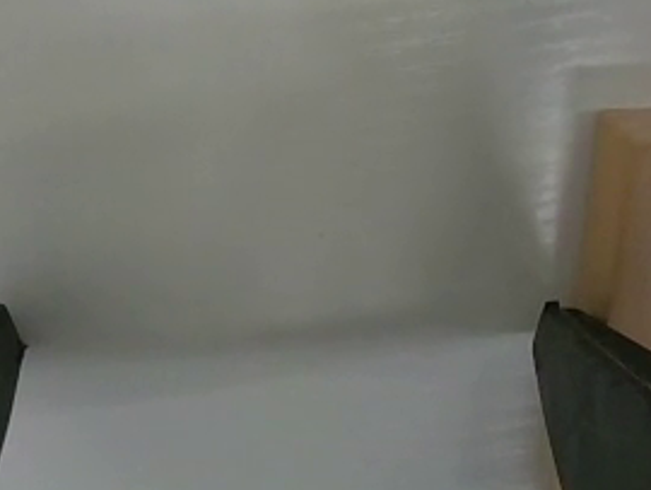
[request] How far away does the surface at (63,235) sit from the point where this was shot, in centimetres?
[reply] 14.4 centimetres or so.
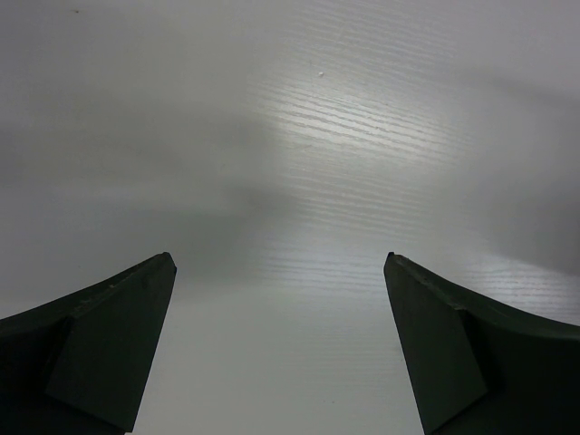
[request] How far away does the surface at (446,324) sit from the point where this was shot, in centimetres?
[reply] 9.1 centimetres or so.
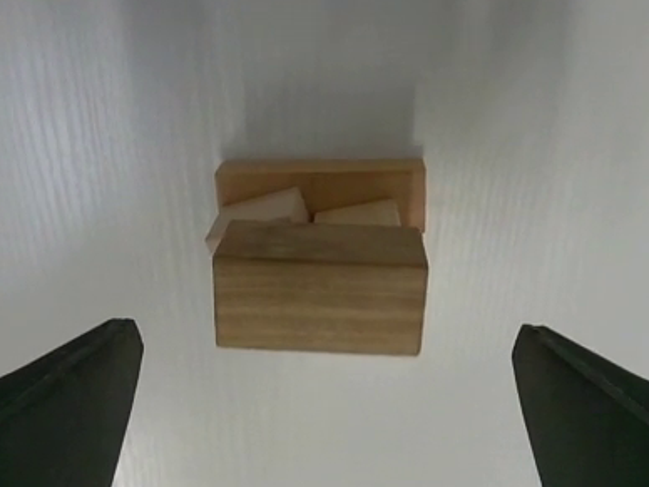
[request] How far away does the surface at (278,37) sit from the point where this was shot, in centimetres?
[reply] 22.6 centimetres or so.
